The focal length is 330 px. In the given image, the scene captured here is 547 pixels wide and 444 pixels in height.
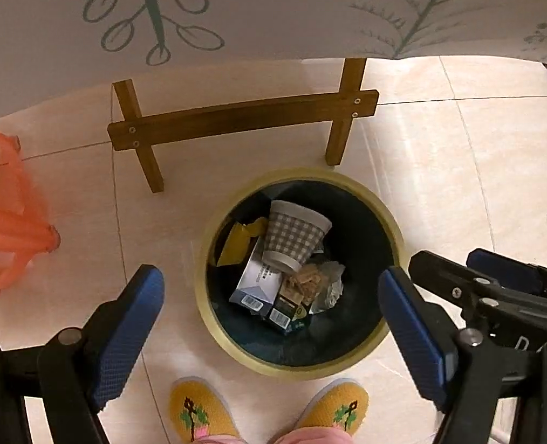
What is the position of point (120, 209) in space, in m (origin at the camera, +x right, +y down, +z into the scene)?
(-0.323, -0.020, 0.654)

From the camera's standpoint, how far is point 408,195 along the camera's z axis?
2.298ft

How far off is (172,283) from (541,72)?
4.381ft

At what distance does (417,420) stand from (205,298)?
62.0cm

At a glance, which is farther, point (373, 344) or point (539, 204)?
point (539, 204)

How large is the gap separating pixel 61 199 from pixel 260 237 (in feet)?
1.604

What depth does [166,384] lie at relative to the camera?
59.7cm

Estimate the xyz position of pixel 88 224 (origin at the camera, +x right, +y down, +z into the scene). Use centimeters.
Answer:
(-40.2, 1.7, 64.7)

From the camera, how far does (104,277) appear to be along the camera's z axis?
2.072 feet

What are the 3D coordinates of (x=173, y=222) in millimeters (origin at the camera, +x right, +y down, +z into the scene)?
(-204, 4, 661)

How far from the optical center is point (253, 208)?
18.50 inches

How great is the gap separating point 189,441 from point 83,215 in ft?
1.674

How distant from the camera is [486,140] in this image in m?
0.740

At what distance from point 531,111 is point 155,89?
110.5cm

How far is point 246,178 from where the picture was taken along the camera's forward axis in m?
0.685

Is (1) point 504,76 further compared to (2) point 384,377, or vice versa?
(1) point 504,76

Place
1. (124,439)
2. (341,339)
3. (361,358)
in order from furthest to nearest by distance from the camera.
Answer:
1. (124,439)
2. (341,339)
3. (361,358)

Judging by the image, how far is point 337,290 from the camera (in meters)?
0.529

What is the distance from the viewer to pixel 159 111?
70.2 cm

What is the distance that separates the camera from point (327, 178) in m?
0.413

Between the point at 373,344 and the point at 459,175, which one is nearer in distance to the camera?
the point at 373,344

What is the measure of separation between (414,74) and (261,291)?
66.8 cm

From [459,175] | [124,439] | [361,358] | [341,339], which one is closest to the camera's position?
[361,358]
